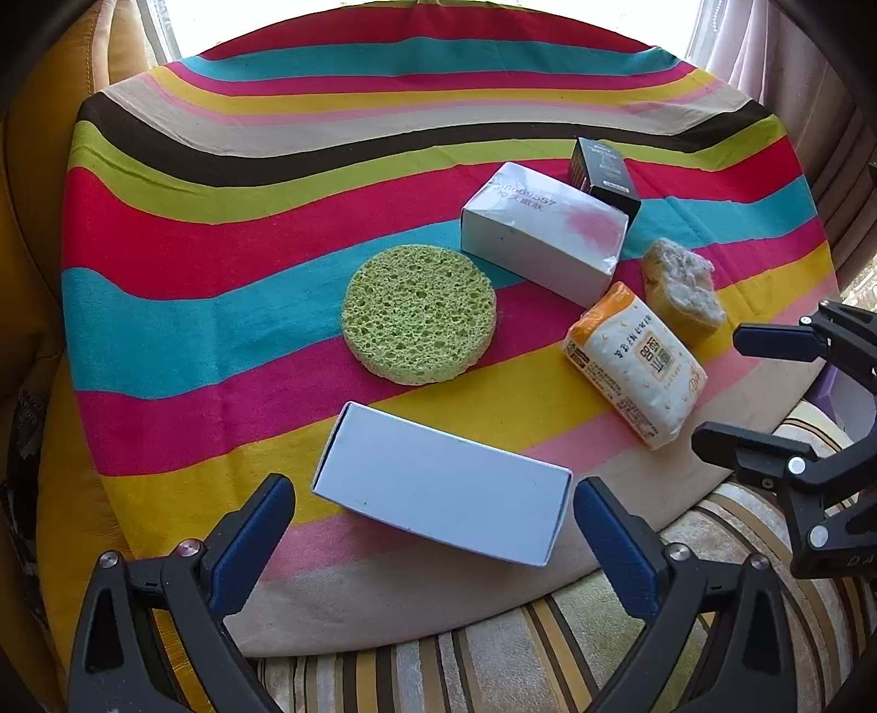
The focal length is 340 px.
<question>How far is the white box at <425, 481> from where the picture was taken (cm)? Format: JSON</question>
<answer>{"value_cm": 10.6}</answer>
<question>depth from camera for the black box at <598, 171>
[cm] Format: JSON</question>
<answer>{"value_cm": 17.9}</answer>
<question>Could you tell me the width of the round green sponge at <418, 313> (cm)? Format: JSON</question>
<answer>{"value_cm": 7.5}</answer>
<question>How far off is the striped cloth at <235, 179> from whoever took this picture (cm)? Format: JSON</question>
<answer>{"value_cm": 21.4}</answer>
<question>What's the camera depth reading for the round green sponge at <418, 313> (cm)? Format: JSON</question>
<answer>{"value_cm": 16.2}</answer>
